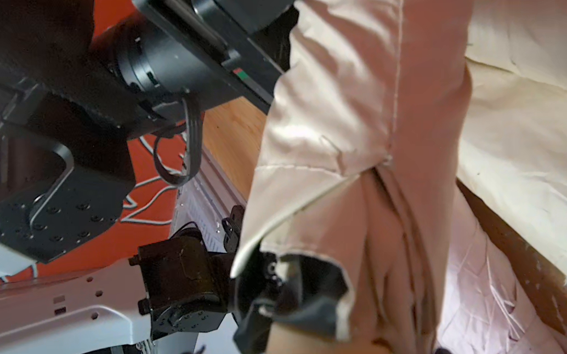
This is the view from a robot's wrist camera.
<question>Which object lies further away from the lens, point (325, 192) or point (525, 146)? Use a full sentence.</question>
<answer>Looking at point (325, 192) and point (525, 146), the one further back is point (525, 146).</answer>
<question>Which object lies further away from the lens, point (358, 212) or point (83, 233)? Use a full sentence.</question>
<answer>Looking at point (358, 212) and point (83, 233), the one further back is point (83, 233).</answer>
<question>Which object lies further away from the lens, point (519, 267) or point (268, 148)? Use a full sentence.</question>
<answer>Looking at point (519, 267) and point (268, 148), the one further back is point (519, 267).</answer>
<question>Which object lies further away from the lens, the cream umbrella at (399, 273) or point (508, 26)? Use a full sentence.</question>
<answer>Looking at the cream umbrella at (399, 273) and point (508, 26), the one further back is point (508, 26).</answer>
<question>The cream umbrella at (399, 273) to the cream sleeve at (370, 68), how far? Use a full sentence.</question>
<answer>The segment joining the cream umbrella at (399, 273) and the cream sleeve at (370, 68) has a length of 1.9 inches.</answer>
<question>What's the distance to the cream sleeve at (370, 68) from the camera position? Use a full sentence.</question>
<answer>Measured from the camera, the cream sleeve at (370, 68) is 3.6 inches away.</answer>
